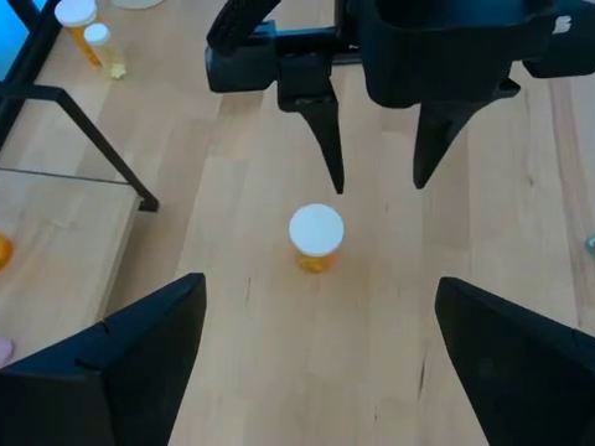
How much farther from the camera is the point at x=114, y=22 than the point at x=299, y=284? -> 144mm.
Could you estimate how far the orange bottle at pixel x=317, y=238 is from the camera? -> 330mm.
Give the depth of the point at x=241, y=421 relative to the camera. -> 338mm.
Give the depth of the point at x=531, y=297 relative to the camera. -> 378mm.
